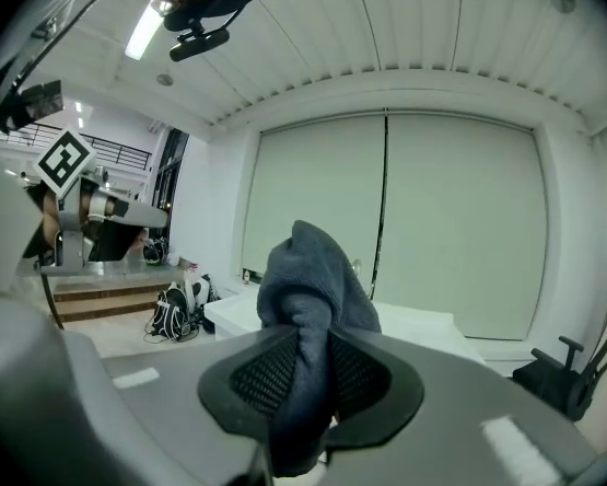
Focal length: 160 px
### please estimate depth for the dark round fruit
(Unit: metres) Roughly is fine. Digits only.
no dark round fruit in view

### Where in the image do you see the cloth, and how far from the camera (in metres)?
(306,277), 0.1 m

